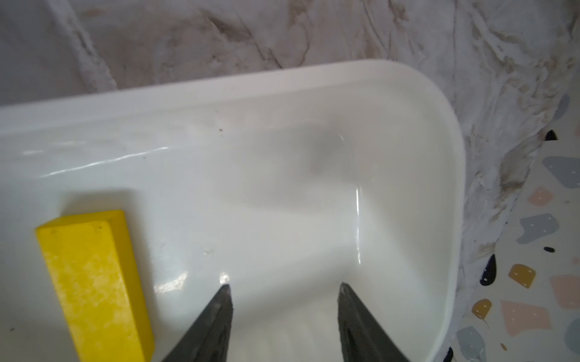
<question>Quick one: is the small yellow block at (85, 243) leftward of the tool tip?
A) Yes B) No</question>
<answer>A</answer>
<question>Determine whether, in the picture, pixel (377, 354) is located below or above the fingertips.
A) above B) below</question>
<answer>B</answer>
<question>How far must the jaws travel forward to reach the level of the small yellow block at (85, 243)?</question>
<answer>0.4 in.</answer>
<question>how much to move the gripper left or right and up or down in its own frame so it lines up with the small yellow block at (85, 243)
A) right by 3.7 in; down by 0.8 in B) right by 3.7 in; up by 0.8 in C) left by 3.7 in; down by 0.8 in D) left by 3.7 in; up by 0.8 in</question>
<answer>D</answer>
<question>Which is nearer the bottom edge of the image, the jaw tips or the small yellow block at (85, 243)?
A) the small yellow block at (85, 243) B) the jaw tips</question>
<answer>B</answer>
